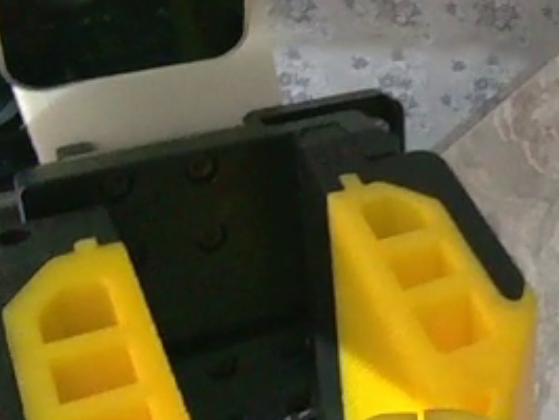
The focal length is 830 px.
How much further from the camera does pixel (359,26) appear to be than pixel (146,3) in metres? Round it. 0.52 m
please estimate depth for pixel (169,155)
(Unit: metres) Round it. 0.16 m
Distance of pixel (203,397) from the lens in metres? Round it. 0.18 m
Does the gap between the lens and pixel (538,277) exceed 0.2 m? Yep
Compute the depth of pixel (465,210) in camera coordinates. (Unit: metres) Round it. 0.15 m
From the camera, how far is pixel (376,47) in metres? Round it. 0.68 m
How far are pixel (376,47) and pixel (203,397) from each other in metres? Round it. 0.53 m
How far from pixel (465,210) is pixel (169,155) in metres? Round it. 0.06 m
